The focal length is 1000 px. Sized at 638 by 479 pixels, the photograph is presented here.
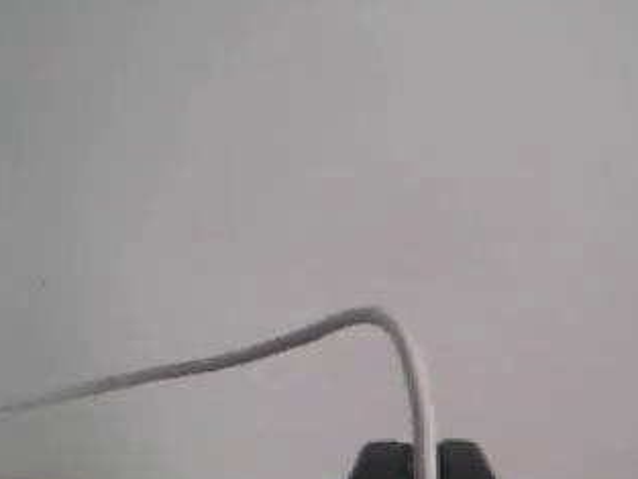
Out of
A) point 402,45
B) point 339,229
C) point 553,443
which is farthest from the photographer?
point 553,443

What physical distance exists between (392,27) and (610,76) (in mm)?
90

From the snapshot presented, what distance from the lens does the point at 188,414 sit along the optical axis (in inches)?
21.84

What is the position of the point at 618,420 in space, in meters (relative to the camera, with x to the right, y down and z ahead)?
(0.154, 0.093, 0.506)

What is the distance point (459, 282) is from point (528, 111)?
0.096 metres

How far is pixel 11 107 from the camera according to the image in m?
0.450

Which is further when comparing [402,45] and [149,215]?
[149,215]

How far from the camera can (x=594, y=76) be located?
1.297 feet

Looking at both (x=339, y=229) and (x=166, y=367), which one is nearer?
(x=339, y=229)

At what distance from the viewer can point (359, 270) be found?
0.472 metres

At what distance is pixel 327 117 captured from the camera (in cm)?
42.6

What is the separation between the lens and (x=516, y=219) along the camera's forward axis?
0.440 metres

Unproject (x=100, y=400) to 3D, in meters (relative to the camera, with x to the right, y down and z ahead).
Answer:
(-0.117, 0.087, 0.558)

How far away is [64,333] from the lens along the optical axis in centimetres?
53.1

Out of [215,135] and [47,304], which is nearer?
[215,135]

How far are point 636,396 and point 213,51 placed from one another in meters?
0.267

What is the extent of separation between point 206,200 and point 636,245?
195mm

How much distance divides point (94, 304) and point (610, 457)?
0.914 feet

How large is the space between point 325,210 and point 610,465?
21.6cm

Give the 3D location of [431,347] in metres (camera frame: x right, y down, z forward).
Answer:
(0.056, 0.054, 0.495)

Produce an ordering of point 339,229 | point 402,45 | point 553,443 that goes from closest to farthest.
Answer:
point 402,45 → point 339,229 → point 553,443

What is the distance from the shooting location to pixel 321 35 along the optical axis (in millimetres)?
405

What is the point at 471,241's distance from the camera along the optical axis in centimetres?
45.2
